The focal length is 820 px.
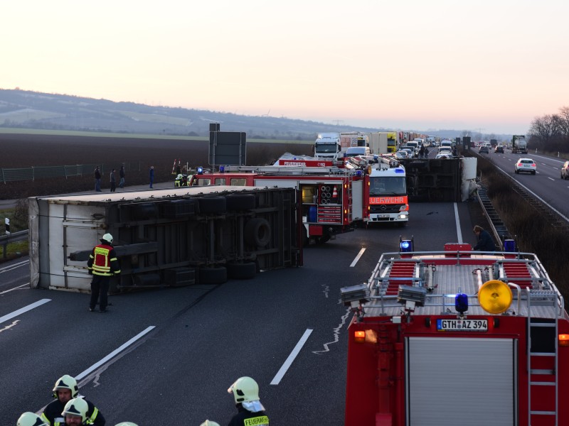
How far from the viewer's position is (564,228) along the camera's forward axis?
25.9m

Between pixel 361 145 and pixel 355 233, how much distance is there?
40.9 metres

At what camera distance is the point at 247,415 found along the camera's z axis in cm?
608

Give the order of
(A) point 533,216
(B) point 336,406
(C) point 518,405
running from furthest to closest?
1. (A) point 533,216
2. (B) point 336,406
3. (C) point 518,405

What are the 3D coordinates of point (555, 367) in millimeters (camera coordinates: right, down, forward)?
(2131, 1218, 6445)

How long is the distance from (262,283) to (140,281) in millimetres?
3111

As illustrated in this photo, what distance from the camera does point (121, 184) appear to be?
53.7 meters

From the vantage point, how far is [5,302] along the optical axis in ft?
53.8

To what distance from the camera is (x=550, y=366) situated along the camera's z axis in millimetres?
6488

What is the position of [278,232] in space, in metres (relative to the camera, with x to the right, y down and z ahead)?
(-0.16, 0.51, 21.52)

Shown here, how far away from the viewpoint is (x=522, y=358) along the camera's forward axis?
6.47 meters

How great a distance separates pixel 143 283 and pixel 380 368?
11320mm

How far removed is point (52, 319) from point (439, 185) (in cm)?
2962

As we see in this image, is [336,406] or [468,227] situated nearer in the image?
[336,406]

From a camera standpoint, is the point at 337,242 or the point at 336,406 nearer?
the point at 336,406

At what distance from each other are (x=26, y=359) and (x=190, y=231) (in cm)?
680

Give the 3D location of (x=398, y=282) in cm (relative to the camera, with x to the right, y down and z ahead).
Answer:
(113, 70, 812)

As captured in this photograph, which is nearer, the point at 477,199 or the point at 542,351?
the point at 542,351

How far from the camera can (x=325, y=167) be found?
1000 inches

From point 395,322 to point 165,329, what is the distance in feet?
27.1

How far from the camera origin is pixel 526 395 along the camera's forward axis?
21.2ft

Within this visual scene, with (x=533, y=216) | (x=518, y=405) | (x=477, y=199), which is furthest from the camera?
(x=477, y=199)

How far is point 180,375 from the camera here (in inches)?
454
